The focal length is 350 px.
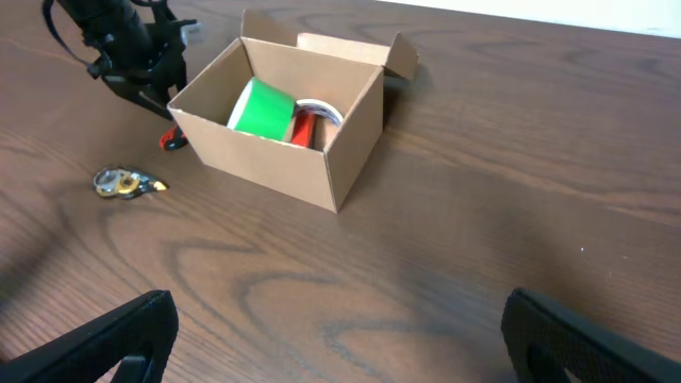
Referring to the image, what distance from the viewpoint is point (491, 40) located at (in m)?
0.54

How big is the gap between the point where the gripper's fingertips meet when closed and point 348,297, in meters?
0.24

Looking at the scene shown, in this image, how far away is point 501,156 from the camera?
0.40 m

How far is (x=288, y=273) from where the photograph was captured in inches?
13.55

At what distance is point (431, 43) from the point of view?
0.55 metres

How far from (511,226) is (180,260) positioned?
34.6 cm

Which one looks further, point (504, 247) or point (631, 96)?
point (631, 96)

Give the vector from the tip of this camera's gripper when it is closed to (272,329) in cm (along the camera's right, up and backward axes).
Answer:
(-5.8, -9.2, -21.9)

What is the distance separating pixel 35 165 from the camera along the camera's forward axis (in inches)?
18.70

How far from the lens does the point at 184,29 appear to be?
1.394 ft

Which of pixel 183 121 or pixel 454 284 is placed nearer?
pixel 454 284

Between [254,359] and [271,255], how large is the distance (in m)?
0.10

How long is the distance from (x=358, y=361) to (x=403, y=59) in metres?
0.33

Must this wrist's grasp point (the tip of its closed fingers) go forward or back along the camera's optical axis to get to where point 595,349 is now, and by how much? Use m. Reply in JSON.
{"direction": "back", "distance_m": 0.033}

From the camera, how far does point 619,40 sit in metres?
0.51

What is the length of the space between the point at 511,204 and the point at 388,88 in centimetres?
23.5

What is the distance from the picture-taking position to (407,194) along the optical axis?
385 millimetres

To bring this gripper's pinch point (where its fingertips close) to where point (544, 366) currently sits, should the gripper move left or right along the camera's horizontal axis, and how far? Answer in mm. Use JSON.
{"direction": "right", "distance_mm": 49}

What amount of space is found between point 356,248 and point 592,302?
213 millimetres

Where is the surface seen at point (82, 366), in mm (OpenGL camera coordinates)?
(-47, -33, -63)

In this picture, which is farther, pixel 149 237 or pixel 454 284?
pixel 149 237

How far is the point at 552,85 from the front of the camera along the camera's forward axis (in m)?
0.46

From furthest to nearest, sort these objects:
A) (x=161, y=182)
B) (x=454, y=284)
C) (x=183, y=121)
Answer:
(x=161, y=182) → (x=183, y=121) → (x=454, y=284)

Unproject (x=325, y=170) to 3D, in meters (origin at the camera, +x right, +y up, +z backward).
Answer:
(-0.011, 0.018, -0.319)

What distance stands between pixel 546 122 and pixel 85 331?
1.596 feet

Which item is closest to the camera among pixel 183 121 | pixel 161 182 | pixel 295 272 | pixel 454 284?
pixel 454 284

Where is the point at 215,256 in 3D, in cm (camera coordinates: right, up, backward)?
(-12.8, -7.0, -36.3)
